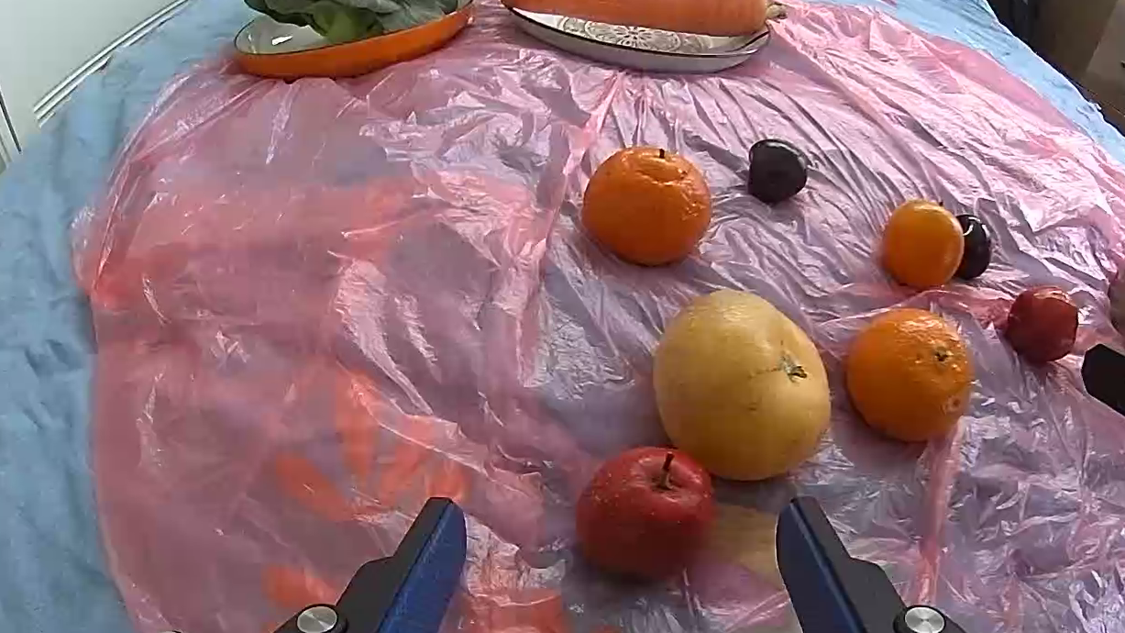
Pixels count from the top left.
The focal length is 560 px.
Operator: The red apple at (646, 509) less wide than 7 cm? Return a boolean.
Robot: true
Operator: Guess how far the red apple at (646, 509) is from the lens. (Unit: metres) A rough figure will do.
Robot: 0.12
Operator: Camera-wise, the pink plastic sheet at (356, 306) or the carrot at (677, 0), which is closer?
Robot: pink plastic sheet
